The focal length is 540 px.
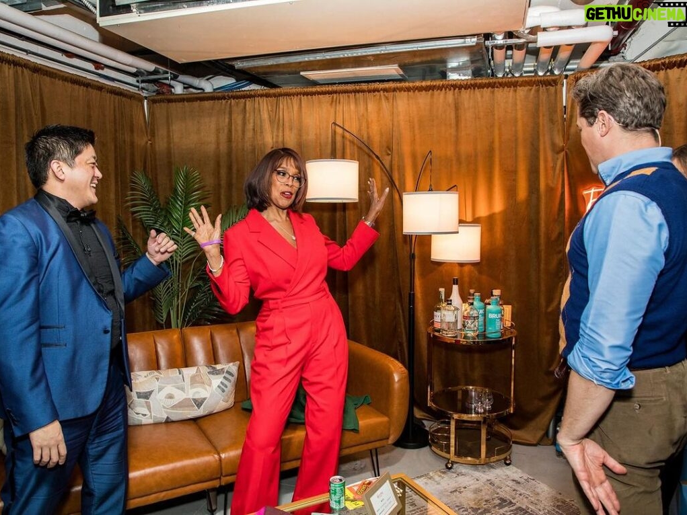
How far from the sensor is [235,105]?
157 inches

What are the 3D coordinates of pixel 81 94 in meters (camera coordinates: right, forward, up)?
(-1.70, 3.49, 1.06)

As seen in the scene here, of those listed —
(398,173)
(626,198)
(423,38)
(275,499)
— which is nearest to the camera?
(626,198)

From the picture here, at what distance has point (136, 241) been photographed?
3.99 meters

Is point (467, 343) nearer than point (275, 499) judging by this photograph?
No

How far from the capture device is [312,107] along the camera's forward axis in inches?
152

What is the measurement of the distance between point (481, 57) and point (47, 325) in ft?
9.50

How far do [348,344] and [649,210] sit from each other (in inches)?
87.9

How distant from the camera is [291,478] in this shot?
302 cm

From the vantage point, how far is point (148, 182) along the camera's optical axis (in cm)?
364

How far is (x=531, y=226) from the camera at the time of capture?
3.54m

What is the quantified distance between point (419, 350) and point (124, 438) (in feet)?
7.29

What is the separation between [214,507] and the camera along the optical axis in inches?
101

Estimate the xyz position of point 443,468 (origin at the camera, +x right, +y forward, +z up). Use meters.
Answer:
(0.58, 3.10, -1.22)

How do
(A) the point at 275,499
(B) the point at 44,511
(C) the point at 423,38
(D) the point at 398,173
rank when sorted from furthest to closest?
(D) the point at 398,173 → (C) the point at 423,38 → (A) the point at 275,499 → (B) the point at 44,511

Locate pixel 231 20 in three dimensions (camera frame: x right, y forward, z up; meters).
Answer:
(-0.52, 2.51, 1.11)

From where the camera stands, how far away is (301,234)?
262cm

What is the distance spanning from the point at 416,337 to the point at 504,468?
40.7 inches

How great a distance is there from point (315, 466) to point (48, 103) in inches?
104

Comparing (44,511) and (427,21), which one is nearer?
(44,511)

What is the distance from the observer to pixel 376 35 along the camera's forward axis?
2.77m

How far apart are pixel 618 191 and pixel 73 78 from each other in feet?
11.0

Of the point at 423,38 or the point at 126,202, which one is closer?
the point at 423,38
